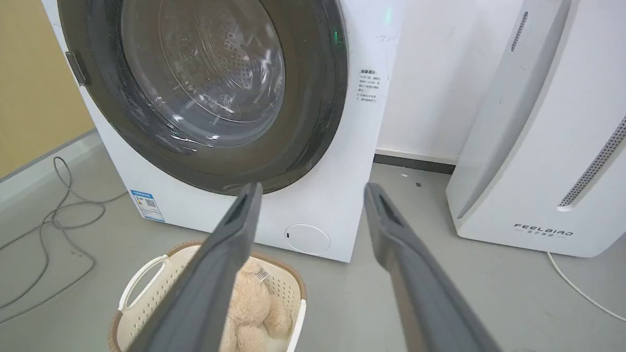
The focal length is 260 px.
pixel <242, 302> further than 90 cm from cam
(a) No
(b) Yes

a

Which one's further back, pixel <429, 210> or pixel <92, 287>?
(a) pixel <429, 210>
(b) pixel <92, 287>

a

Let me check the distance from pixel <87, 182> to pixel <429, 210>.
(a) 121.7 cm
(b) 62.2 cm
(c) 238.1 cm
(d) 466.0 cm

a

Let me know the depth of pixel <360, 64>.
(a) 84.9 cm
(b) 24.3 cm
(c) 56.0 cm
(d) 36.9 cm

d

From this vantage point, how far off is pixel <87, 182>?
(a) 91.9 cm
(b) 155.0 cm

a

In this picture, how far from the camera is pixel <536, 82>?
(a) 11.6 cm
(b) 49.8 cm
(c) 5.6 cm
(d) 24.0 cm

b

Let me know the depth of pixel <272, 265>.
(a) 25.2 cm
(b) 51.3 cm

b

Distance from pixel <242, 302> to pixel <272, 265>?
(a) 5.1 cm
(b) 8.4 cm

b

